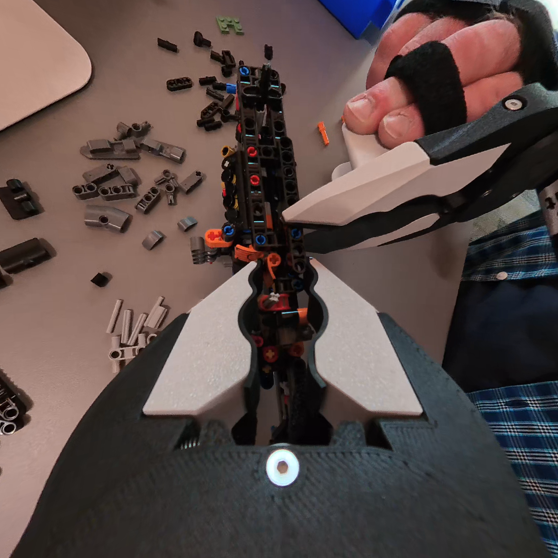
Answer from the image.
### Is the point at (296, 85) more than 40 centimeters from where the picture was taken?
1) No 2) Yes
1) No

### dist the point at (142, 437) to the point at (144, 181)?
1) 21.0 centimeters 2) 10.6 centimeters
1) 21.0 centimeters

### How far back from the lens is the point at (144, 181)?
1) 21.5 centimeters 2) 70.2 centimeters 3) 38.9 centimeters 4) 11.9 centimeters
1) 21.5 centimeters

